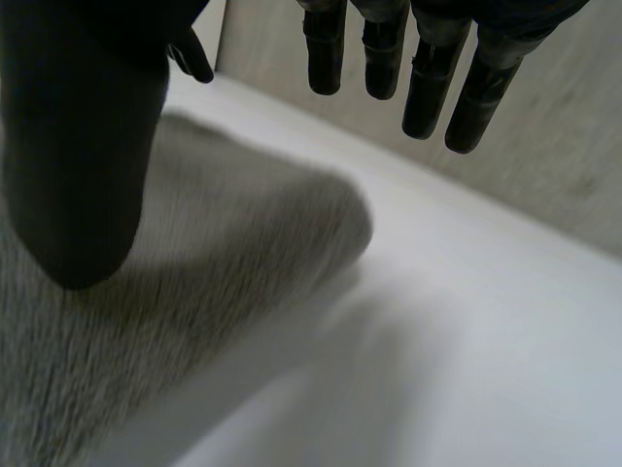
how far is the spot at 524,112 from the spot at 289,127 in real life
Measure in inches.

14.1

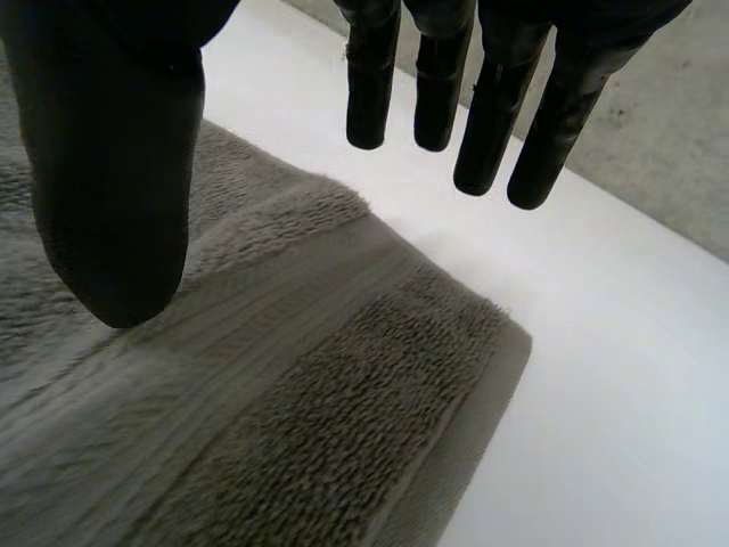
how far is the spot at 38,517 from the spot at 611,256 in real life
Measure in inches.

15.1

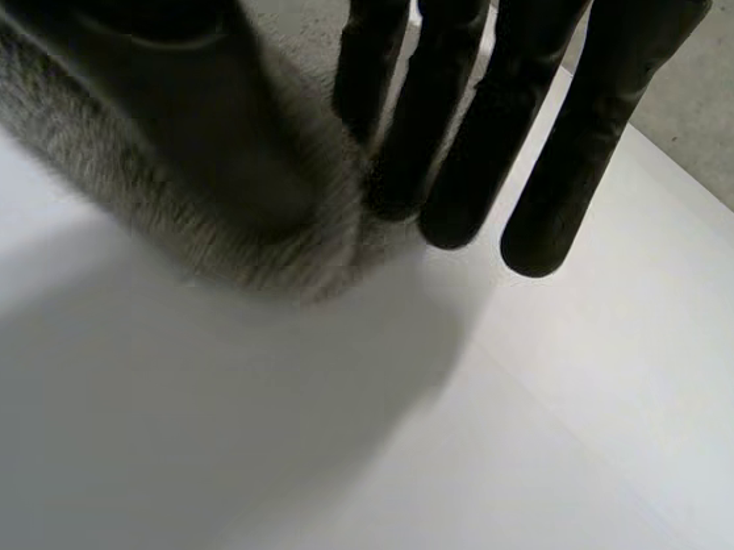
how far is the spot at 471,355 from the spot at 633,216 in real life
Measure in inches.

9.5

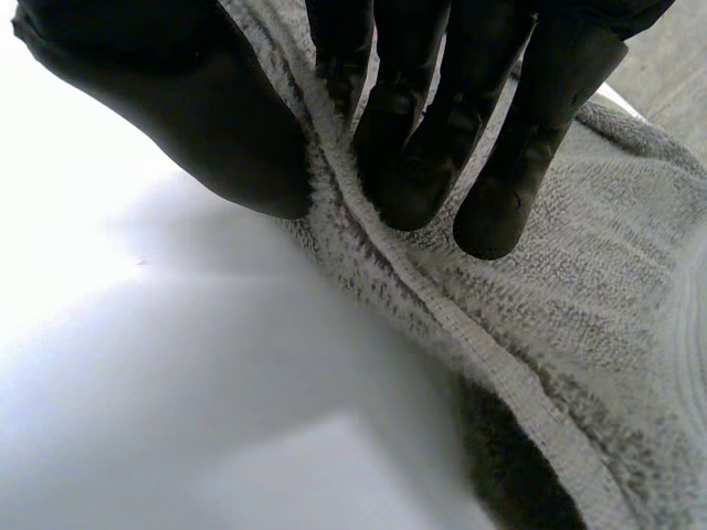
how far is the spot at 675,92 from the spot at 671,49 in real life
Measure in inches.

2.0

